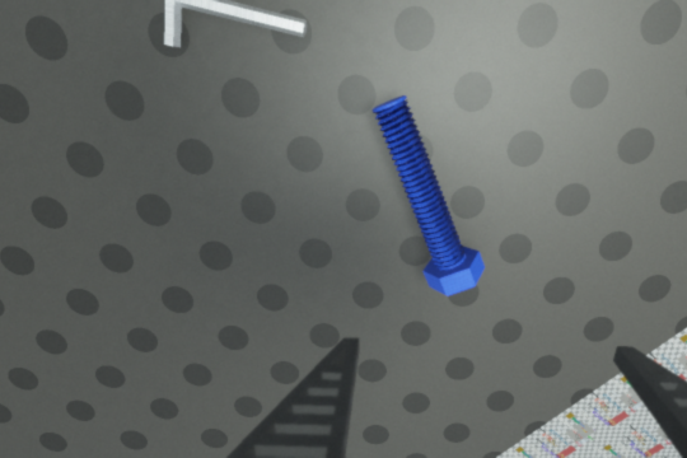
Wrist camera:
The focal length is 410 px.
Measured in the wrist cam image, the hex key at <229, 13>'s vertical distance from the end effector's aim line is 9.4cm up.
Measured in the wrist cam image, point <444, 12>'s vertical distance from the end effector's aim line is 9.5cm up.
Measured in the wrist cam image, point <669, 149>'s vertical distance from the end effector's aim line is 2.5cm up.
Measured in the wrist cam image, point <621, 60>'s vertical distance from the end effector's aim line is 7.2cm up.
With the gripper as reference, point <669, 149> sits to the right.
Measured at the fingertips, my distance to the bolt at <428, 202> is 12.5cm.
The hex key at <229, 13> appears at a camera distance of 20.2cm.
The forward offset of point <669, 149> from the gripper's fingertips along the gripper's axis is 15.1cm.
